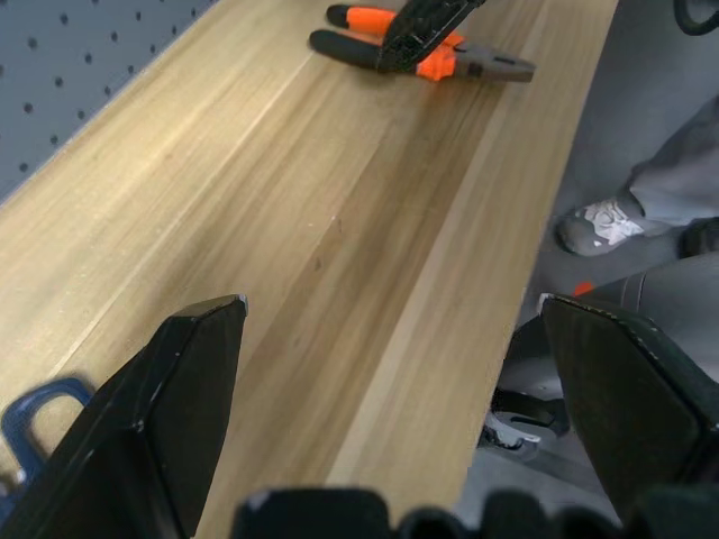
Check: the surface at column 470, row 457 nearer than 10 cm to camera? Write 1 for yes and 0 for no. 0
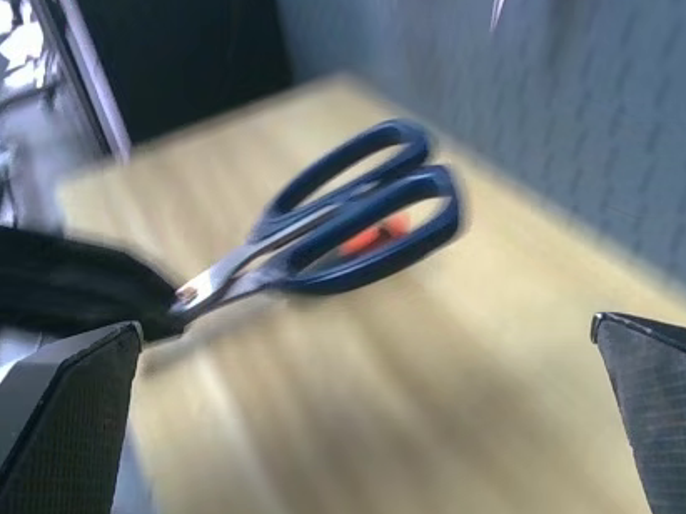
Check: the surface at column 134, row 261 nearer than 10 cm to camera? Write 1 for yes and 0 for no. 0
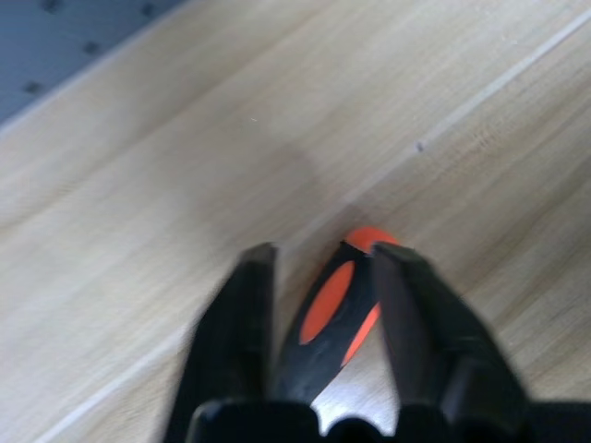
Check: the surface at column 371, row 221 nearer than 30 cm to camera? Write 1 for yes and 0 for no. 1
